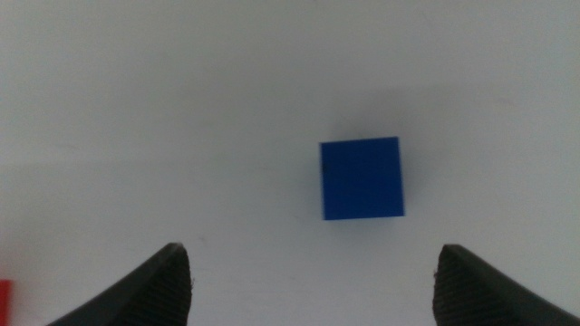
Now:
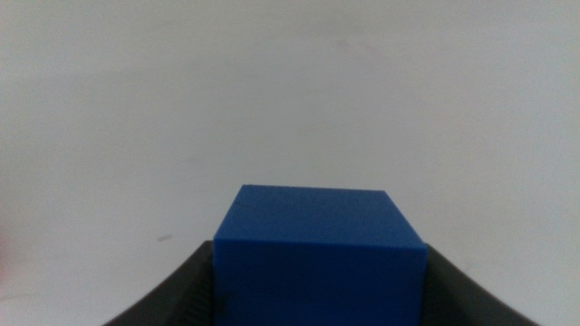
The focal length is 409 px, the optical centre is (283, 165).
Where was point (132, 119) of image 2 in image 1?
[158, 198]
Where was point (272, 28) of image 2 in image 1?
[284, 126]
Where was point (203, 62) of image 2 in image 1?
[222, 152]
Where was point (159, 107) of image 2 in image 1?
[181, 188]
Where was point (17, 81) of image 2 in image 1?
[73, 160]
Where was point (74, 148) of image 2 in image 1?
[107, 219]
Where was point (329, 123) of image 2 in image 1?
hidden
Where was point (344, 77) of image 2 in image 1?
hidden
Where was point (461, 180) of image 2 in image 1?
hidden
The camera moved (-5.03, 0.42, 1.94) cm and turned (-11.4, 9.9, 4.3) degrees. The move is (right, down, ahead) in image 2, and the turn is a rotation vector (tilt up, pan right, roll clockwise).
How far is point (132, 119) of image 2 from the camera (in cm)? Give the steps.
Match in image 1: (158, 198)
Lens distortion: small
Corrected for the turn = (158, 198) rotated by (11.4, -9.9, -4.3) degrees = (75, 128)
Disparity in x = 75 − 132 = -57 px
Pixels from centre = 75 − 283 = -208 px
Depth = (focal length × move right − pixels from centre × move ahead) / disparity = (409 × (-5.03) − (-208) × 1.94) / (-57) = (-2057.27 − (-403.52)) / (-57) = -1653.75 / (-57) = 29.0 cm
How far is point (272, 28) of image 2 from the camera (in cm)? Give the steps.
Match in image 1: (284, 126)
Lens distortion: small
Corrected for the turn = (284, 126) rotated by (11.4, -9.9, -4.3) degrees = (205, 43)
Disparity in x = 205 − 272 = -67 px
Pixels from centre = 205 − 283 = -78 px
Depth = (focal length × move right − pixels from centre × move ahead) / disparity = (409 × (-5.03) − (-78) × 1.94) / (-67) = (-2057.27 − (-151.32)) / (-67) = -1905.95 / (-67) = 28.4 cm
